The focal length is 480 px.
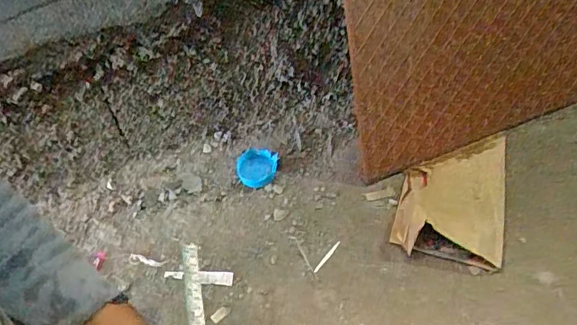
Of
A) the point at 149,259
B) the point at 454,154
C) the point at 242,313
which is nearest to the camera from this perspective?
the point at 242,313

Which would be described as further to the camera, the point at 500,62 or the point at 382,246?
the point at 500,62

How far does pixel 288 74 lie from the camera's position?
73.1 cm

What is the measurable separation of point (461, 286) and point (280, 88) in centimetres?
37.9

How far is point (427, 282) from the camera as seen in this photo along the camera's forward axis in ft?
1.953

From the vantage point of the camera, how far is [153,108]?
678 millimetres

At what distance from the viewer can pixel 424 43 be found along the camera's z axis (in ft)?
2.113

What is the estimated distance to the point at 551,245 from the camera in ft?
2.020

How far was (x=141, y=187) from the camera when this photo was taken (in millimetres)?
711

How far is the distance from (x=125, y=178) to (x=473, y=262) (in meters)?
0.494

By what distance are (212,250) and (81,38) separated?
0.310m

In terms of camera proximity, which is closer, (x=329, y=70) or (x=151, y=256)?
(x=151, y=256)

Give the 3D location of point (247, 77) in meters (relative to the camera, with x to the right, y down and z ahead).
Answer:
(-0.060, -0.125, 0.711)

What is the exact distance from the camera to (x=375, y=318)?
1.860 feet

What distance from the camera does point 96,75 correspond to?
610 mm

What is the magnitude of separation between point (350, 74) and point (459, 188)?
0.246 meters

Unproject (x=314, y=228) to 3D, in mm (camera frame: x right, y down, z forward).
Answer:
(36, 91, 668)

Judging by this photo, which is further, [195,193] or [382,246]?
[195,193]

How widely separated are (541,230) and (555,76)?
267mm

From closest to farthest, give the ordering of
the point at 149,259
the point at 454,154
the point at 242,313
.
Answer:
the point at 242,313, the point at 149,259, the point at 454,154

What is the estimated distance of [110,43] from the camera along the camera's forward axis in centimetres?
58.1

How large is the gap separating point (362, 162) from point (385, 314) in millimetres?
242

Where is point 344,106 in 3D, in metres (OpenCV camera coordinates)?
(0.092, -0.090, 0.788)
